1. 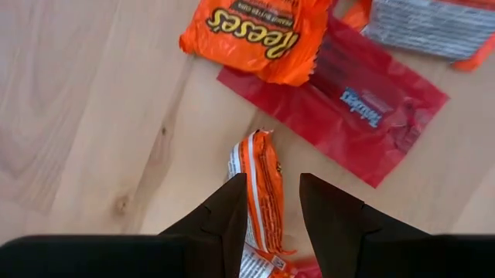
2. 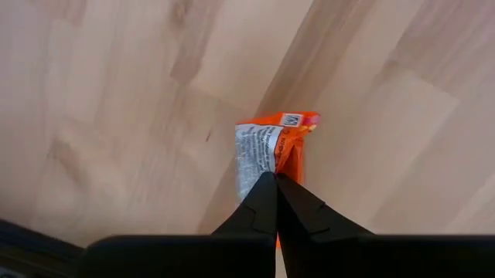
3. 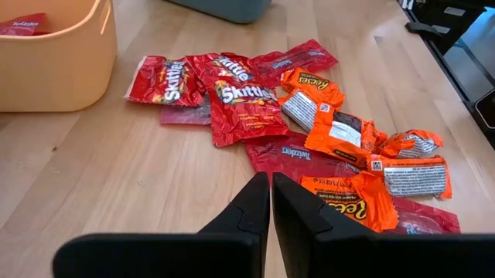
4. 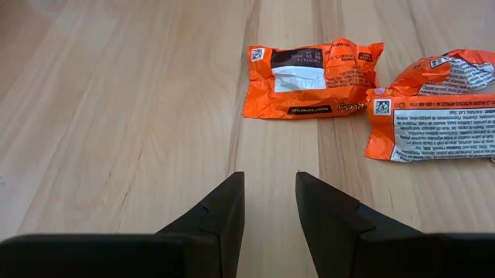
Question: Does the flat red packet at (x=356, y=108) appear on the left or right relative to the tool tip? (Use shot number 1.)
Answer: Right for the flat red packet at (x=356, y=108).

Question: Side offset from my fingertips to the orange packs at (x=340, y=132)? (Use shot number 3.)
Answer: I'd say 2.7 inches right.

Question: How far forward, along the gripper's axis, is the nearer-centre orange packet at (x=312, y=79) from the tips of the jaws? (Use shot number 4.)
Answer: 1.7 inches ahead.

